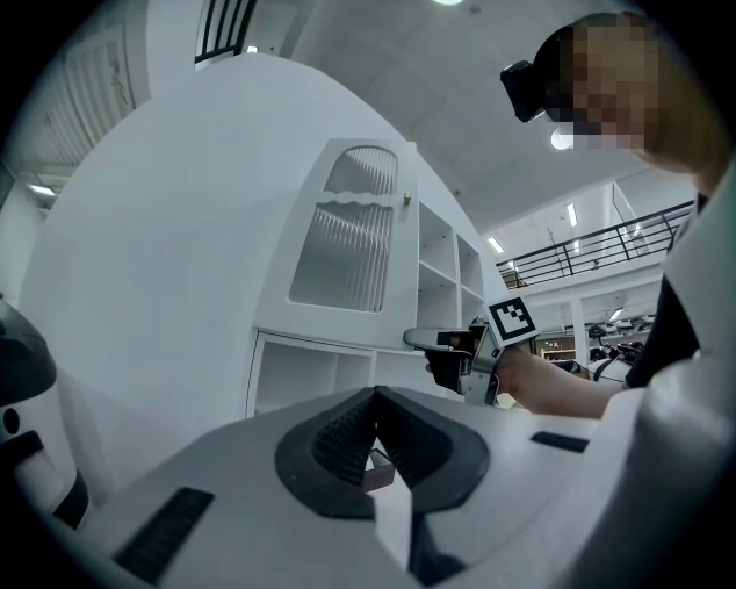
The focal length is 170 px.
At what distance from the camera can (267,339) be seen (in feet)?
1.038

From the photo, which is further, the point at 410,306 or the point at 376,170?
the point at 376,170

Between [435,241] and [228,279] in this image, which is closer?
[228,279]

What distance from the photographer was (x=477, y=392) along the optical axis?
0.620 ft

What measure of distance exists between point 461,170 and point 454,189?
1.970 ft

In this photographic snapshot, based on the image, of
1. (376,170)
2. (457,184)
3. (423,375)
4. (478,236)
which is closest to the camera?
(376,170)

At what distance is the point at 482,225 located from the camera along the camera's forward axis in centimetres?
475.9

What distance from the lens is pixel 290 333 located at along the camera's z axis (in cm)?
30.8

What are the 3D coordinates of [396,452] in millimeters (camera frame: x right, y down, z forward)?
(16, 92, 80)

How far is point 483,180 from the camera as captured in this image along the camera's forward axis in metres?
3.771

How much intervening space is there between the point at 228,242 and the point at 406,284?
59.5cm

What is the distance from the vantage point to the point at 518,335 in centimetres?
17.6

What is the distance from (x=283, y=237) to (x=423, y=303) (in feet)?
2.270

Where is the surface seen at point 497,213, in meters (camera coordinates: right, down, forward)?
(3.867, -2.463, 4.266)

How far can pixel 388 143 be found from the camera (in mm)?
447

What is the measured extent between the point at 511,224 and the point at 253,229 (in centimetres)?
651.3

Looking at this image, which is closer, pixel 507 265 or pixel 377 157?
pixel 377 157

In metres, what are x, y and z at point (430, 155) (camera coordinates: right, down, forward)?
(1.582, -3.616, 3.691)

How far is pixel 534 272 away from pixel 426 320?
200.83 inches

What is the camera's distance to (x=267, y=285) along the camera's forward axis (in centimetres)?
32.7

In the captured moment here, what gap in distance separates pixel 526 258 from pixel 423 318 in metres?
5.182

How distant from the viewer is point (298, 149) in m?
0.705

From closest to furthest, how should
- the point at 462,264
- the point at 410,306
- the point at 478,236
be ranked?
the point at 410,306 < the point at 462,264 < the point at 478,236
